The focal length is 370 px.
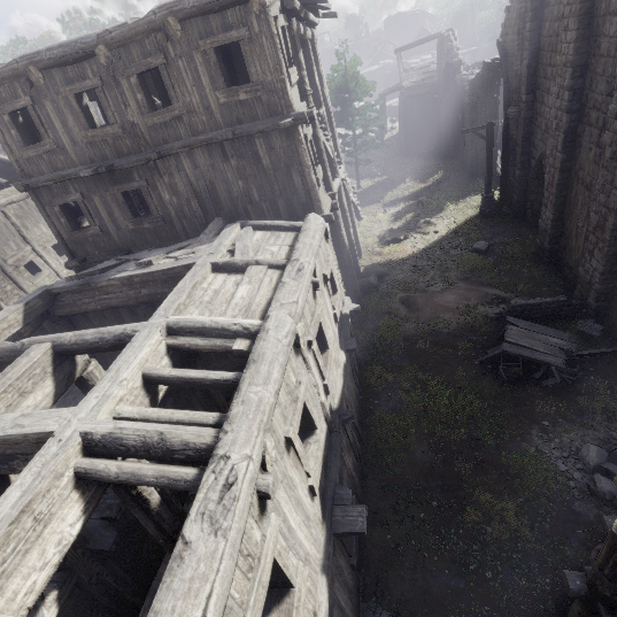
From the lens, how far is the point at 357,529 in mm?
5707

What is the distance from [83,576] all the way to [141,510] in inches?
110

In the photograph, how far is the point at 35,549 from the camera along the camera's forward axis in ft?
12.3

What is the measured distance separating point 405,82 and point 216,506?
1446 inches

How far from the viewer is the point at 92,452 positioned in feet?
14.7

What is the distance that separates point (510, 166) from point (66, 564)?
2283 centimetres

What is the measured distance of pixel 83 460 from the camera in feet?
14.3

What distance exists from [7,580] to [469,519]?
308 inches

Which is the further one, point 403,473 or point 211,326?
point 403,473

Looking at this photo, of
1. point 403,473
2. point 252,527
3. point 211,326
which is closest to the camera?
point 252,527

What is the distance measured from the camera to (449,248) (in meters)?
18.6

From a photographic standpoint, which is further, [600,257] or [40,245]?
[40,245]

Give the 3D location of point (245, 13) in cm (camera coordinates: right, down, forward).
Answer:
(-151, -711, 911)

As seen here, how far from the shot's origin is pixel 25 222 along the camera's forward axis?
2283 centimetres

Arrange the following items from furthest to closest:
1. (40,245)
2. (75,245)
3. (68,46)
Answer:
1. (40,245)
2. (75,245)
3. (68,46)

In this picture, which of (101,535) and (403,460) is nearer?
(101,535)

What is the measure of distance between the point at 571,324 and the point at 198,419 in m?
12.1

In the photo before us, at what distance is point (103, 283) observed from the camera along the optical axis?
29.3 ft

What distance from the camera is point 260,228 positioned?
9816mm

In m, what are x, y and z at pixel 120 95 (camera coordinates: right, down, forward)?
(-5.23, -5.91, 10.59)

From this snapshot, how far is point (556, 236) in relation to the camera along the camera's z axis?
48.8ft

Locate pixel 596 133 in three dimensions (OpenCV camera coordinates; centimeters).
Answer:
(915, -552, 1148)

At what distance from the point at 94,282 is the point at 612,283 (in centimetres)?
1487
